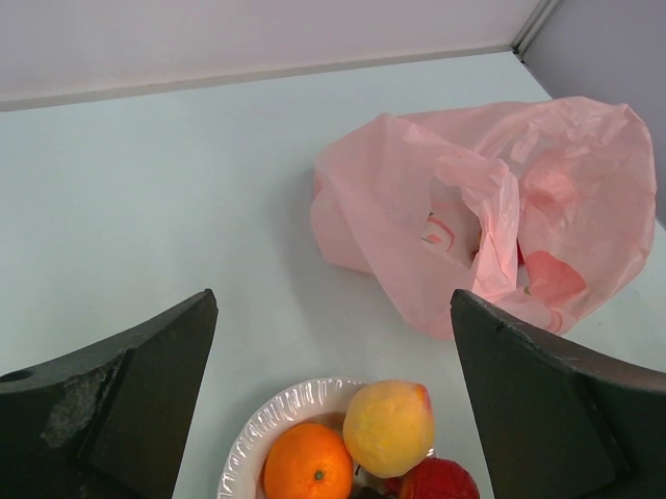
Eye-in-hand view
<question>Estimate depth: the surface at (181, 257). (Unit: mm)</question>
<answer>460 mm.</answer>
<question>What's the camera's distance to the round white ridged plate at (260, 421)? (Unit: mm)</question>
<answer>366 mm.</answer>
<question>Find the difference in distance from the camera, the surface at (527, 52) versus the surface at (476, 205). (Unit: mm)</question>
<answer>658 mm.</answer>
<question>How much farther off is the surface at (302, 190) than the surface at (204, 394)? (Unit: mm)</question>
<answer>142 mm.</answer>
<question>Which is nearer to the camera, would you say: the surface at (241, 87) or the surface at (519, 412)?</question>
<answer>The surface at (519, 412).</answer>
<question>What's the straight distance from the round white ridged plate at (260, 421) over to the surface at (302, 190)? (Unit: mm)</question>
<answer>296 mm.</answer>
